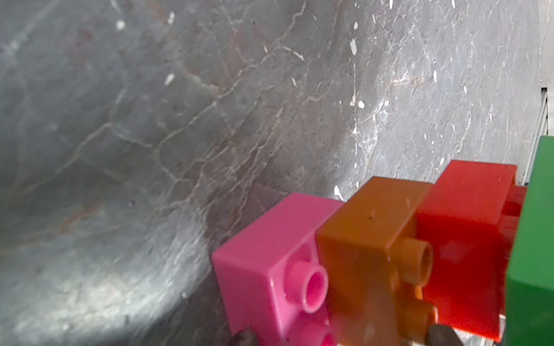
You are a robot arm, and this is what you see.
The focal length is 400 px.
How much farther than the spot at (234, 291) is the spot at (543, 100) from the camera? (in inches) Leave out the unit.
=> 17.7
Give me the range from the camera to the spot at (323, 182). (in inches) Leave out the unit.
=> 4.8
the spot at (213, 106) vs the spot at (20, 252), which is further away
=> spot at (213, 106)
Does the spot at (234, 344) or the spot at (83, 321) sit farther from the camera?
=> spot at (234, 344)
